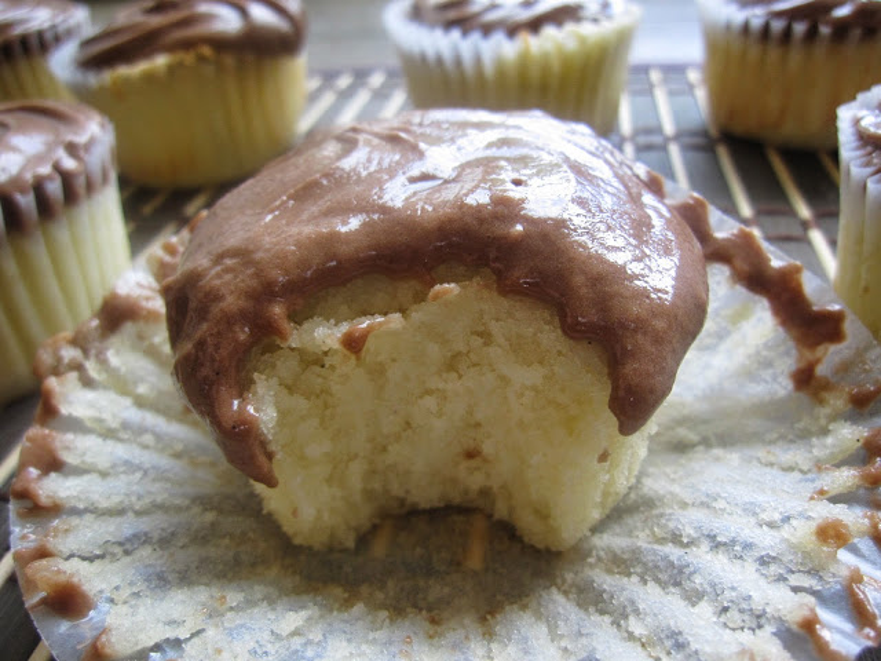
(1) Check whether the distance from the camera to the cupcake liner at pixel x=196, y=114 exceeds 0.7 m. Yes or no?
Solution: No
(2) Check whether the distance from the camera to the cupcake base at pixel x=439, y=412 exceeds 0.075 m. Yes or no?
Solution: Yes
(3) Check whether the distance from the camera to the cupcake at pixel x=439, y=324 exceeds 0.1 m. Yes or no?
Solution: Yes
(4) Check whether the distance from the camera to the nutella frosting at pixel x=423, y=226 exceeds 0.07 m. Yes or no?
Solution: Yes
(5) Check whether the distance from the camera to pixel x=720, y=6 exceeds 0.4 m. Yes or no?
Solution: No
